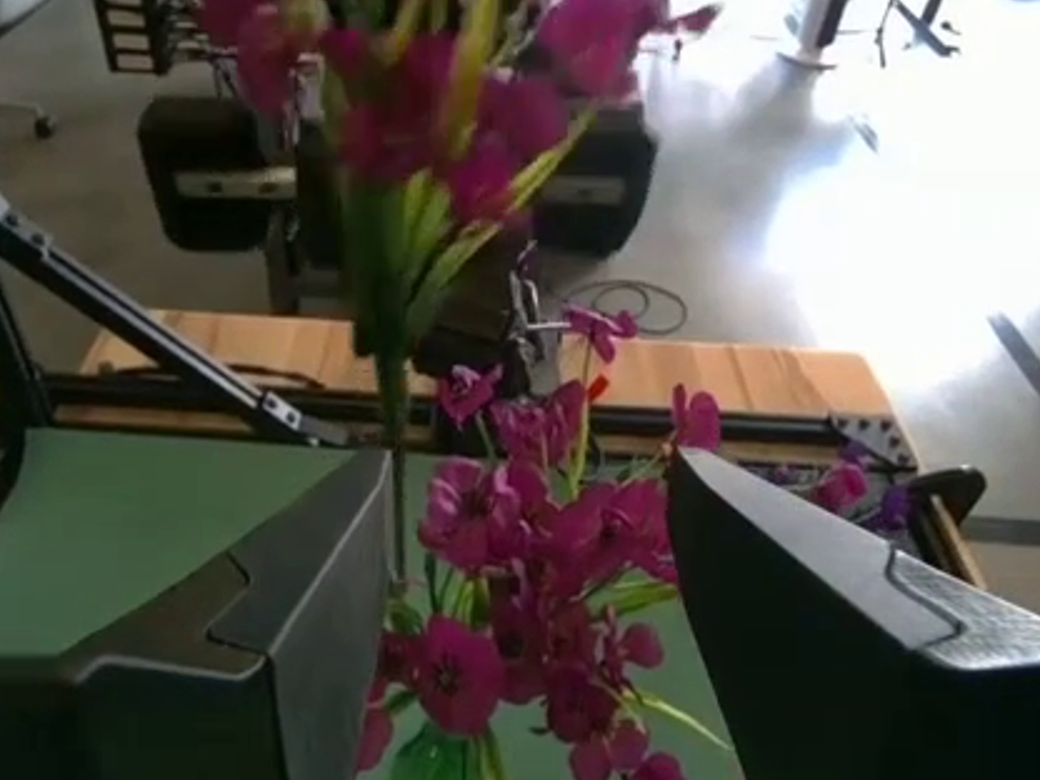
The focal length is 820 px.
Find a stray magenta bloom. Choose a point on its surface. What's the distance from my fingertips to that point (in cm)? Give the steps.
Where the fingertips would meet: at (553, 490), depth ≈ 10.9 cm
Stray magenta bloom: at (463, 671), depth ≈ 24.1 cm
Ahead = object depth - fingertip depth = 24.1 - 10.9 = 13.2 cm
Right of the fingertips ≈ -1.4 cm
Down from the fingertips ≈ 7.6 cm
Straight-line distance = √(ahead² + right² + down²) = √(13.2² + (-1.4)² + 7.6²) = 15.3 cm
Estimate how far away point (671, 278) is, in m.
2.349
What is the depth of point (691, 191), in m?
2.732
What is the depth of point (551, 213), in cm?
30.9
